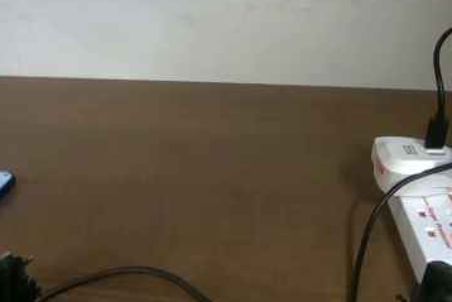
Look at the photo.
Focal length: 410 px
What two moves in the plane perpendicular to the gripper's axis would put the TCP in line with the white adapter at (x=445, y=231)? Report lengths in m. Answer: Right 0.166 m, down 0.131 m.
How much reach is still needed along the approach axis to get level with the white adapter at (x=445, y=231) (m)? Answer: Around 0.180 m.
